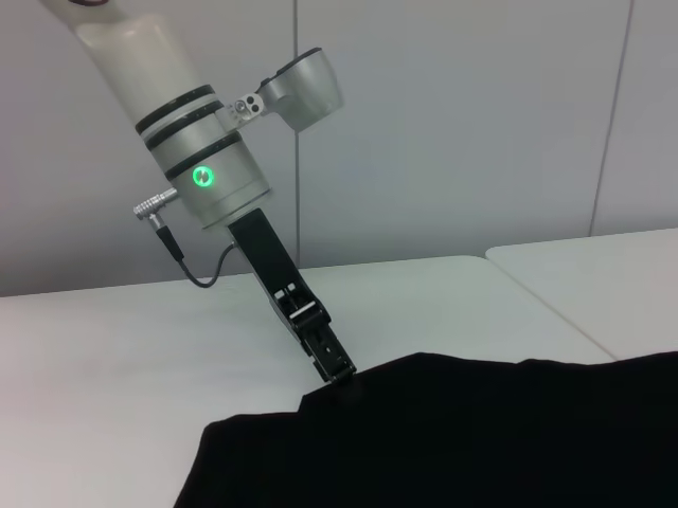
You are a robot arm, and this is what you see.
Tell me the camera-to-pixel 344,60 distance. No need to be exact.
about 69 cm
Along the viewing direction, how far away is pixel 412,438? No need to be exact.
about 44 cm
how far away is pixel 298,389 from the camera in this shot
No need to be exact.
about 50 cm
